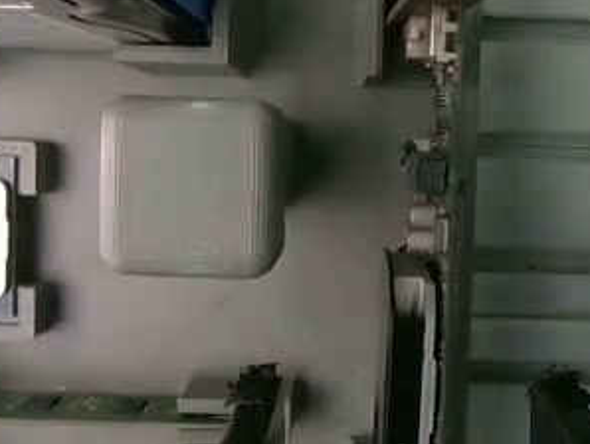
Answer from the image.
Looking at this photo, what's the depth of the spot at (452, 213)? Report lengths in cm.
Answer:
Approximately 18 centimeters.
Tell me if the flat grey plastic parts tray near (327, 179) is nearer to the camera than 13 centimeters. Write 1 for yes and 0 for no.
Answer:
0
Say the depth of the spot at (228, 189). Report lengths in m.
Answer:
Approximately 0.12 meters.
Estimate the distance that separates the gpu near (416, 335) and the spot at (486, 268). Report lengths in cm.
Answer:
Approximately 9 centimeters.
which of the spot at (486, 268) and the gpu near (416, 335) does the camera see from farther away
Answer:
The spot at (486, 268).
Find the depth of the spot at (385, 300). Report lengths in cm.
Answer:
Approximately 20 centimeters.
